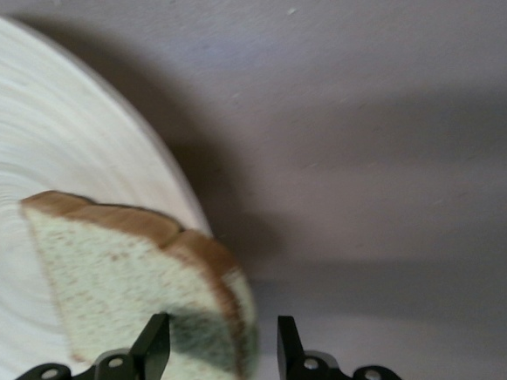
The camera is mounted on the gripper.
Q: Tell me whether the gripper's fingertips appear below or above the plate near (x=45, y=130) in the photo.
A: below
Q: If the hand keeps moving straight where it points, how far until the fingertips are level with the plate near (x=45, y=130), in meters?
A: 0.024
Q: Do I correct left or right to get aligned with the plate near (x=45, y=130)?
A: left
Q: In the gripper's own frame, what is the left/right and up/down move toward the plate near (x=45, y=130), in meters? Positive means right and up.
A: (-0.095, 0.100)
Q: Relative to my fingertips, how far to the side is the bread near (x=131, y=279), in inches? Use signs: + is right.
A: -1.7
